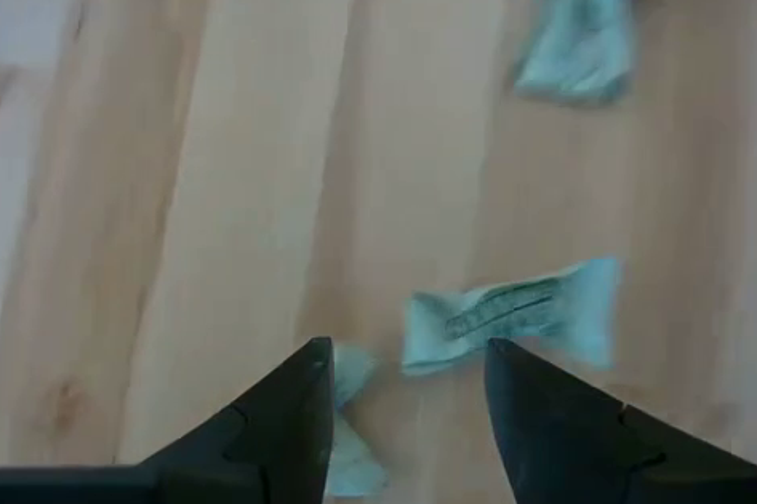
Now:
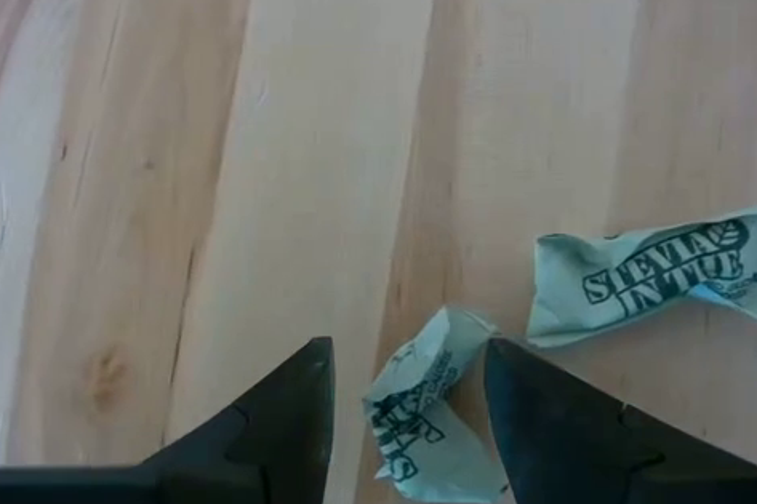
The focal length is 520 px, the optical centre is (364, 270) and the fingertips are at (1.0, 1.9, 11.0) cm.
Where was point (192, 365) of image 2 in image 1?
[139, 395]
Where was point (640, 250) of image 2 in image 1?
[483, 301]
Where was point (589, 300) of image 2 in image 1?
[448, 337]
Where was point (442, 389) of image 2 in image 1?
[337, 406]
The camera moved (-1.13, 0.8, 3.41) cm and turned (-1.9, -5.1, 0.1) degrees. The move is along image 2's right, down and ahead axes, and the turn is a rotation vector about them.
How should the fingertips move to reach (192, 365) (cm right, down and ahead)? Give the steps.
Same point in image 1: (139, 395)
Lens distortion: small
Corrected for the turn = (139, 395) rotated by (1.9, 5.1, -0.1) degrees = (194, 373)
Parallax in y = 373 − 365 = 8 px, too small to triangulate
Depth ≈ 11.9 cm
Right of the camera = (x − centre x) × depth / focal length = (192 − 364) × 11.9 / 520 = -3.9 cm
Down from the camera = (y − centre y) × depth / focal length = (365 − 270) × 11.9 / 520 = 2.2 cm
From the fingertips = (right, down, depth) − fingertips = (-3.9, 2.2, 11.9) − (1.0, 1.9, 11.0) = (-4.9, 0.3, 0.9) cm
Between the fingers? maybe
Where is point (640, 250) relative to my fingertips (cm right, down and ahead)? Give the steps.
Same point in image 1: (483, 301)
Lens distortion: small
Corrected for the turn = (483, 301) rotated by (1.9, 5.1, -0.1) degrees = (533, 284)
Parallax in x = 533 − 640 = -107 px
Pixels from centre = 533 − 364 = 169 px
Depth = (focal length × move right − pixels from centre × move ahead) / parallax = (520 × (-1.13) − 169 × 3.41) / (-107) = (-587.6 − 576.29) / (-107) = -1163.89 / (-107) = 10.9 cm
Right of the camera = (x − centre x) × depth / focal length = (640 − 364) × 10.9 / 520 = 5.8 cm
Down from the camera = (y − centre y) × depth / focal length = (250 − 270) × 10.9 / 520 = -0.4 cm
From the fingertips = (right, down, depth) − fingertips = (5.8, -0.4, 10.9) − (1.0, 1.9, 11.0) = (4.8, -2.3, -0.1) cm
Between the fingers? no
